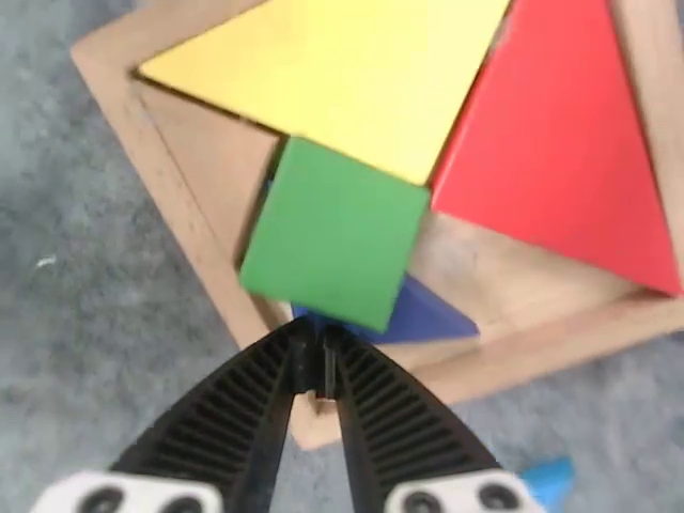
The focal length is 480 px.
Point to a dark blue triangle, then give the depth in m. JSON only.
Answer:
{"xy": [434, 315], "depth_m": 0.131}

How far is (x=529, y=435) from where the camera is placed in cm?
15.0

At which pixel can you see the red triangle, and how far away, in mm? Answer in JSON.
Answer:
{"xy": [556, 160], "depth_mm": 112}

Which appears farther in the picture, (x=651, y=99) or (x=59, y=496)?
(x=651, y=99)

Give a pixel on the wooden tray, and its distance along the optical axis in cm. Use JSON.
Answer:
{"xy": [190, 203], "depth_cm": 11.6}

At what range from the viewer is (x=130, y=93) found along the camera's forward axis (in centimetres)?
10.7

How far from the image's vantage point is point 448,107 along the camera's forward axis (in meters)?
0.107

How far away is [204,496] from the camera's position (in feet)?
0.232

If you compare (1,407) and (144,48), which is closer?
(144,48)

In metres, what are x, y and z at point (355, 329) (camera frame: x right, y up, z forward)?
(0.001, -0.020, 0.134)

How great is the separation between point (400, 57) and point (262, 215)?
4.7 centimetres

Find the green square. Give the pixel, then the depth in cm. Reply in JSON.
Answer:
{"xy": [337, 230], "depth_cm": 11.6}

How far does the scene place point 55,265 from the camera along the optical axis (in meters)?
0.132

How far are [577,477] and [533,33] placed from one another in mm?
133

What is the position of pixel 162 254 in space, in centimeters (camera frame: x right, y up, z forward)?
(-5.1, 0.1, 13.0)

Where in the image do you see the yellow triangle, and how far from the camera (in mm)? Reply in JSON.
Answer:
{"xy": [342, 75], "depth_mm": 105}

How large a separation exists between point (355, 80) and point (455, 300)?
0.064 metres

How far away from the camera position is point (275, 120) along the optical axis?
0.355 ft

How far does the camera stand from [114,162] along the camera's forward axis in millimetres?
122

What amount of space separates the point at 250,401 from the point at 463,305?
6.5cm

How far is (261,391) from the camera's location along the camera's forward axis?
98 mm

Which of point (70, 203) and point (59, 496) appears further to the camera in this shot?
point (70, 203)
